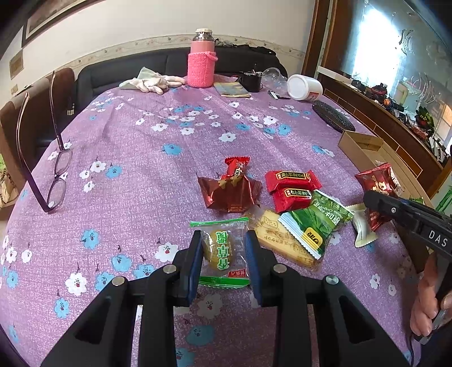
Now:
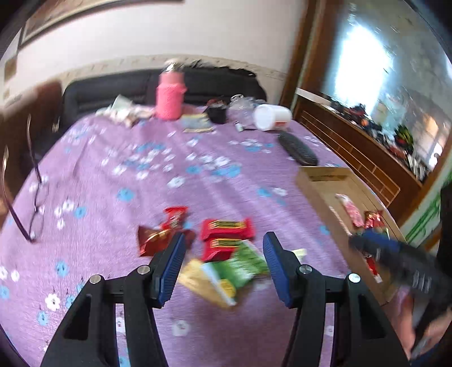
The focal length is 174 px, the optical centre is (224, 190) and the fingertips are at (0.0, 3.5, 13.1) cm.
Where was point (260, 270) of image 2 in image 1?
[343, 216]
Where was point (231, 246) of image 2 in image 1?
[304, 195]
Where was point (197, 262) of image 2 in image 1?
[271, 213]
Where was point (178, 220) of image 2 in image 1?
[241, 171]
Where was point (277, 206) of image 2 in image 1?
[332, 163]
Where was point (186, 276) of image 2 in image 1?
[264, 229]
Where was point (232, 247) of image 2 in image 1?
[305, 196]
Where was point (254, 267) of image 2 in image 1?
[337, 212]
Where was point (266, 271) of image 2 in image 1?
[347, 218]
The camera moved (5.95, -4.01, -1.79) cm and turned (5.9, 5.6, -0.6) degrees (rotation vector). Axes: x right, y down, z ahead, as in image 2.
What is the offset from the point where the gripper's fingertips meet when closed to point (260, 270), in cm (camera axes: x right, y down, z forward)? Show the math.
Same point in image 1: (343, 216)
Lens distortion: too large to triangulate
Depth by eye ≈ 15.4 cm
Right of the camera ≈ 3.5 cm
Down from the camera ≈ 7.9 cm
From the fingertips = (right, down, depth) - fingertips = (3.5, 7.9, 15.4) - (0.0, 3.5, 13.1) = (3.5, 4.4, 2.3) cm
Between the fingers? no
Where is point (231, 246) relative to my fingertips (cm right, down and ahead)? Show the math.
Same point in image 1: (304, 195)
Lens distortion: too large to triangulate
Depth by eye ≈ 19.5 cm
Right of the camera ≈ 0.8 cm
Down from the camera ≈ 6.5 cm
From the fingertips = (right, down, depth) - fingertips = (0.8, 6.5, 19.5) - (0.0, 3.5, 13.1) = (0.8, 3.0, 6.4) cm
Between the fingers? no
